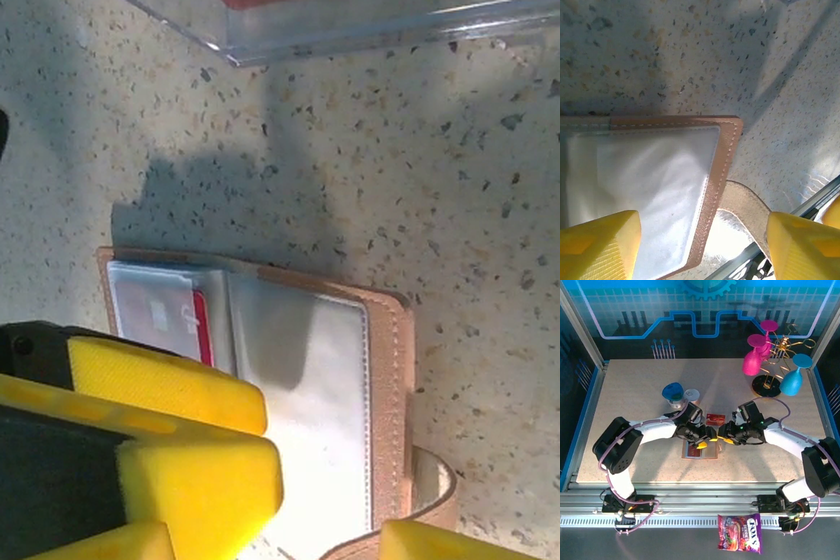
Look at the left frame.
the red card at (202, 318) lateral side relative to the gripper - left
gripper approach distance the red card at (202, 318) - 0.104 m
